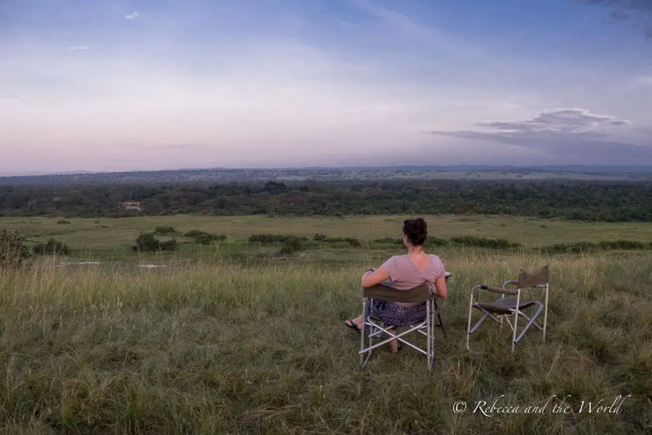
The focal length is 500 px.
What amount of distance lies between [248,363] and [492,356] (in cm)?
178

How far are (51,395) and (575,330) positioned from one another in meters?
3.89

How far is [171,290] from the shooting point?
18.0 ft

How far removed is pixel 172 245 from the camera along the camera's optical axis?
2278 centimetres

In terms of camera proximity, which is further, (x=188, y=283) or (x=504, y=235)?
(x=504, y=235)

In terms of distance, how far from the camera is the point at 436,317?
4.59m

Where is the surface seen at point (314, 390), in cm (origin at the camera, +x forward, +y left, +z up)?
(308, 7, -107)

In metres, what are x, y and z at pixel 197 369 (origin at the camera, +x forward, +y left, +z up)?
(3.40, 0.88, -1.04)

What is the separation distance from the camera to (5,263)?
284 inches

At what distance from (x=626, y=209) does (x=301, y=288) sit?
4326cm

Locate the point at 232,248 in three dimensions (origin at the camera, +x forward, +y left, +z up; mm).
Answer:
(22641, 4281, -1422)

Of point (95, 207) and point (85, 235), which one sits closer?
point (85, 235)

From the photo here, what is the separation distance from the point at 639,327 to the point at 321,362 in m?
2.75

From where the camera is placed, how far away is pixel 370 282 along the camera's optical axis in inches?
141

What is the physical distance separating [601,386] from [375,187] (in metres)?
75.7

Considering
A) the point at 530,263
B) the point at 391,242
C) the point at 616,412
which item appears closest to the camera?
the point at 616,412

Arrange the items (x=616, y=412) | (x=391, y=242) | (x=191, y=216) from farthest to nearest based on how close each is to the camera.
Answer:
(x=191, y=216)
(x=391, y=242)
(x=616, y=412)

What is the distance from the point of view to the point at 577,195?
56.7m

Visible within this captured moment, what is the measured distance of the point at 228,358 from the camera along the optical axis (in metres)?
3.62

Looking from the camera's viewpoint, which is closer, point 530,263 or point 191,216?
point 530,263

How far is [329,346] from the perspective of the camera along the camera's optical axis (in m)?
3.83

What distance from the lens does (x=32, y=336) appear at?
13.1 feet

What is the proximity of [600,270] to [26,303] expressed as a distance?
683cm
